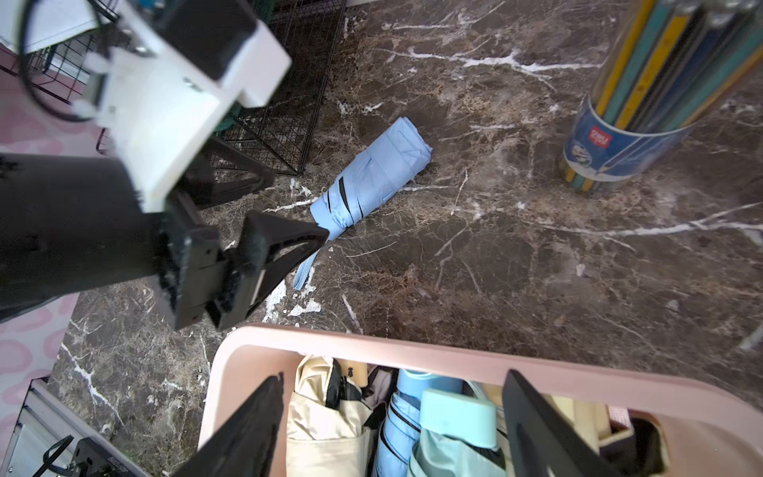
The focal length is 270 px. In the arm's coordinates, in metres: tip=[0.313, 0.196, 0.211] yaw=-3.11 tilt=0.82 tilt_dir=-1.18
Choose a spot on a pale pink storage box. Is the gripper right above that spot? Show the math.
Pale pink storage box: pixel (413, 351)
Where the gripper would land: (423, 371)
Gap right in the image ≈ -0.006 m
Gap up in the image ≈ 0.008 m
Image right, in the arm's axes = (cos(yaw), sin(yaw)) = (cos(-3.11), sin(-3.11)) = (-1.000, -0.032)
Image up, in the arm's axes = (-sin(yaw), cos(yaw)) = (0.032, -1.000)
Move = gap right * image right + gap up * image up = -0.006 * (-1.000, -0.032) + 0.008 * (0.032, -1.000) = (0.006, -0.008) m
Target = tip + move = (0.313, 0.196) + (0.006, -0.008) = (0.319, 0.188) m
Distance to move = sqrt(0.006^2 + (-0.008)^2) = 0.010 m
Lined up (within 0.02 m)? 0.010 < 0.02, so yes
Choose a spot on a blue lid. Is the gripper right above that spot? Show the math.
Blue lid: pixel (618, 136)
Where the gripper would land: (423, 371)
Gap right in the image ≈ 0.128 m
Gap up in the image ≈ 0.138 m
Image right, in the arm's axes = (cos(yaw), sin(yaw)) = (cos(-3.11), sin(-3.11)) = (-1.000, -0.032)
Image up, in the arm's axes = (-sin(yaw), cos(yaw)) = (0.032, -1.000)
Move = gap right * image right + gap up * image up = 0.128 * (-1.000, -0.032) + 0.138 * (0.032, -1.000) = (-0.124, -0.142) m
Target = tip + move = (0.313, 0.196) + (-0.124, -0.142) = (0.189, 0.054) m
Distance to move = sqrt((-0.124)^2 + (-0.142)^2) = 0.189 m
Lined up (within 0.02 m)? 0.189 >= 0.02, so no
